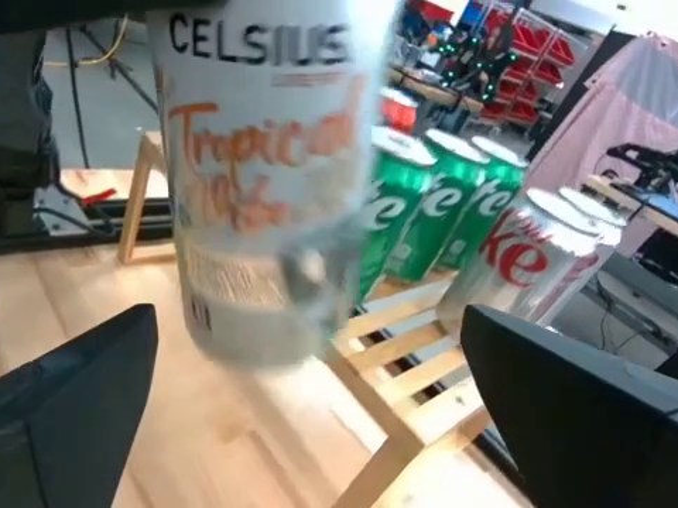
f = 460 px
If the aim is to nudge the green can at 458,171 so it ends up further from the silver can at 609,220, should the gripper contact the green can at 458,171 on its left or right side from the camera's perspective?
right
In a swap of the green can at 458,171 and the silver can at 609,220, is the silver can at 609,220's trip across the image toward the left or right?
left
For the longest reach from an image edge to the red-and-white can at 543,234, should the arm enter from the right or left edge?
left
